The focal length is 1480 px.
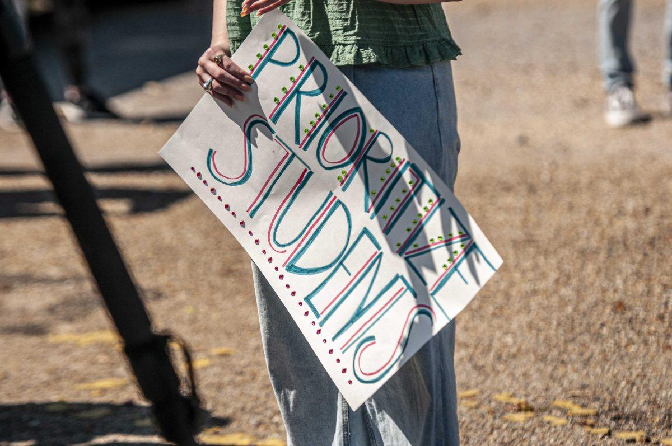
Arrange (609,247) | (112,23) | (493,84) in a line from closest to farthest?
(609,247), (493,84), (112,23)

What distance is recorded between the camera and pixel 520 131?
12.3 meters

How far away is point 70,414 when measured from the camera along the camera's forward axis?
609 centimetres

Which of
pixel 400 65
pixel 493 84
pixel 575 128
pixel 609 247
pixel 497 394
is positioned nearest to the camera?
pixel 400 65

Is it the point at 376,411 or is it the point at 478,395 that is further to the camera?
the point at 478,395

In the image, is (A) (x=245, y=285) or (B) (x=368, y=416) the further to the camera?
(A) (x=245, y=285)

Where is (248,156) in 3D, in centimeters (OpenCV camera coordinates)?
(-21, -16, 359)

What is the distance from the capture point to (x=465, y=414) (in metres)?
5.46

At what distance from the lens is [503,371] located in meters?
6.06

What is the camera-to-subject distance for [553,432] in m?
5.07

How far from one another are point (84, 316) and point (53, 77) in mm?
12520

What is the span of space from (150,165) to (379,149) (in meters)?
9.94

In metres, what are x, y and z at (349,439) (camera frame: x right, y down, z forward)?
(0.04, 0.57, 3.92)

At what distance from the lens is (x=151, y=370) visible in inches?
126

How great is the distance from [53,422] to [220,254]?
3590 mm

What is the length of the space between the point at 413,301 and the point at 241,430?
2379mm

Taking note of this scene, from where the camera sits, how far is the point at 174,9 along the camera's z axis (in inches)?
1326

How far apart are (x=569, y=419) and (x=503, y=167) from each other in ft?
18.7

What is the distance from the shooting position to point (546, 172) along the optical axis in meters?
10.2

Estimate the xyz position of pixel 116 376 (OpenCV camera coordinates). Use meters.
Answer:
(-1.01, 0.71, 6.86)

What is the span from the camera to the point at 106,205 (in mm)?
11656

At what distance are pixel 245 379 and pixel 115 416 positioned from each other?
0.70 m

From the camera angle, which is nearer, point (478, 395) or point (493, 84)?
point (478, 395)
